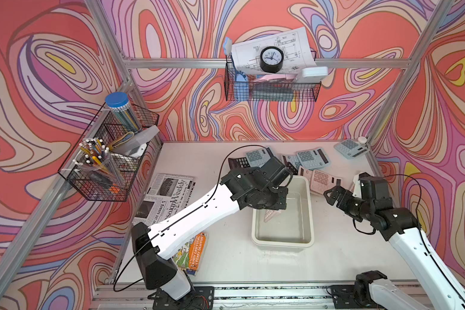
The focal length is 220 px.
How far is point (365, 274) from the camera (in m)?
0.69
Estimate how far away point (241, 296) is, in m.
0.77
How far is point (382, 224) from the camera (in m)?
0.53
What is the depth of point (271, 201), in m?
0.59
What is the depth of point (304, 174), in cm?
103.5
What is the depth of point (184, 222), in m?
0.43
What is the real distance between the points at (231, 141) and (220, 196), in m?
0.83
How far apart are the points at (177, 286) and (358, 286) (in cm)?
53.1
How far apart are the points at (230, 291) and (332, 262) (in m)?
0.39
